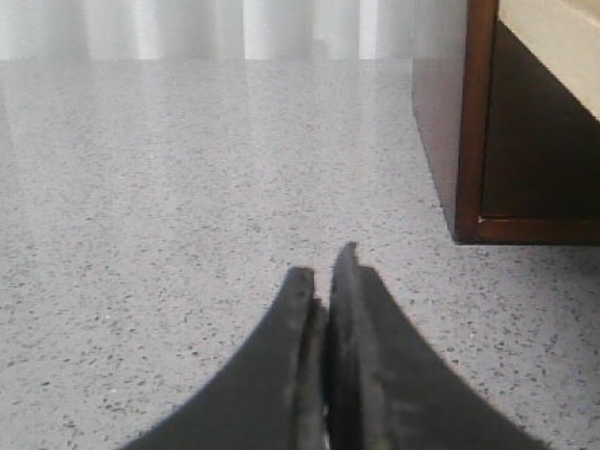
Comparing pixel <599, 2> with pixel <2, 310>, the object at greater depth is pixel <2, 310>.
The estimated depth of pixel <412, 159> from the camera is 46.3 centimetres.
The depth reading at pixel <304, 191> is 42.0 centimetres.
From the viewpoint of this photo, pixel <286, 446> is 6.6 centimetres away.
